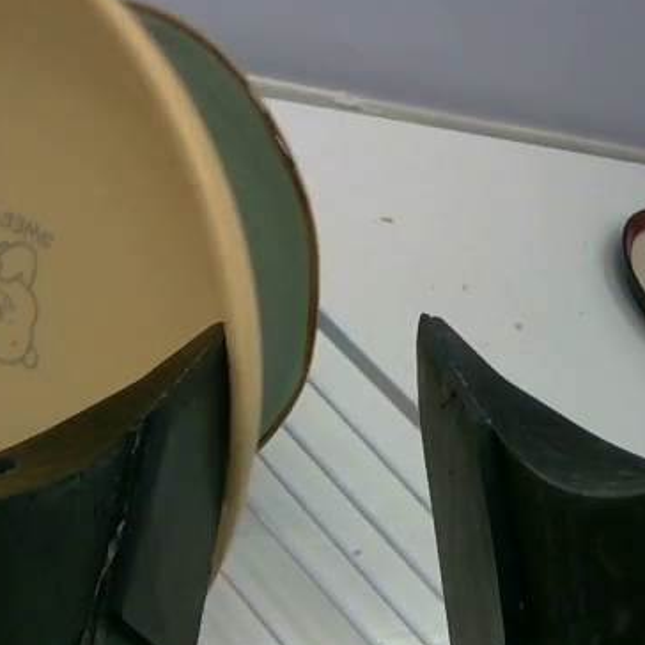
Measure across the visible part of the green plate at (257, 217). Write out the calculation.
Actual size ≈ 13.1 cm
Edges: (196, 31), (302, 386)
Apparent size = sqrt((302 - 196)^2 + (386 - 31)^2) = 370 px
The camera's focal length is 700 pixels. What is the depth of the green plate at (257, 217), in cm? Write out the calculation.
Distance from the camera = focal length * actual size / apparent size = 700 * 13.1 / 370 = 24.8 cm
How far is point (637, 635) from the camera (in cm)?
4.9
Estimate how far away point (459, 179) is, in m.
0.616
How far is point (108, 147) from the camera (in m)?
0.169
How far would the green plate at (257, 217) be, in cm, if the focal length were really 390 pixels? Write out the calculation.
Distance from the camera = focal length * actual size / apparent size = 390 * 13.1 / 370 = 13.8 cm
